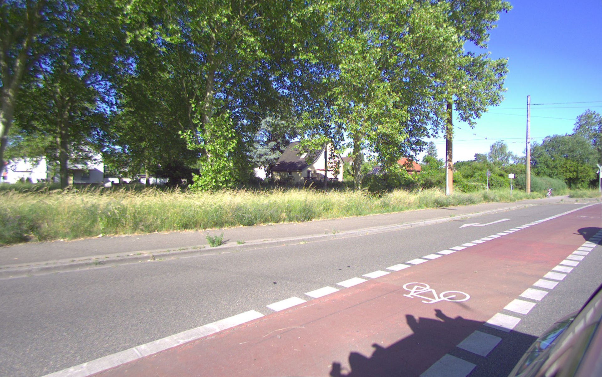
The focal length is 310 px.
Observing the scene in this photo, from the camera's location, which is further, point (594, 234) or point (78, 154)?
point (78, 154)

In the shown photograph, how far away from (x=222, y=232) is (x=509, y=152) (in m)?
79.4

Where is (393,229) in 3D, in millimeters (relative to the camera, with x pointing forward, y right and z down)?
(10662, 3296, 1468)

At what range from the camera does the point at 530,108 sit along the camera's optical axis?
32.9 meters

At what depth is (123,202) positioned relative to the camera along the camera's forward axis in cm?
922

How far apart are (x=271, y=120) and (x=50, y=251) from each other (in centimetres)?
2148

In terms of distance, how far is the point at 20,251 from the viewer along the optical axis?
6.45 metres

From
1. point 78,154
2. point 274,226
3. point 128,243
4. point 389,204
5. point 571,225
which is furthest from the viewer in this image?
point 78,154

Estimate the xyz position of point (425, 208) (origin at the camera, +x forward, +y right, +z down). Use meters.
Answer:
(16.41, 6.75, 1.21)

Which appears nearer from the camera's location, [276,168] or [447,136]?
[447,136]

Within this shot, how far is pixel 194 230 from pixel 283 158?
4436 cm

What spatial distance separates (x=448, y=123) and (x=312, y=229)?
14.3 meters

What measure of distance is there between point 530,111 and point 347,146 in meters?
28.4

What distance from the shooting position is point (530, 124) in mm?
32770

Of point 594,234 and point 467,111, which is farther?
point 467,111

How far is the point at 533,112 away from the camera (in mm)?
32641

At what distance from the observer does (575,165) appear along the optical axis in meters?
52.3

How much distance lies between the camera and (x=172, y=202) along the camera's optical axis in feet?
31.7

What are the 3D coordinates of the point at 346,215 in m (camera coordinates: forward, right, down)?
(12.79, 2.03, 1.22)

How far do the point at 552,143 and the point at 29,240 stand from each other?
7252 centimetres

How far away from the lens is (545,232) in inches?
384

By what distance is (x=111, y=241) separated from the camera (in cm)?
739

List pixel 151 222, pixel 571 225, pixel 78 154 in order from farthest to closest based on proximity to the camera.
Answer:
pixel 78 154
pixel 571 225
pixel 151 222
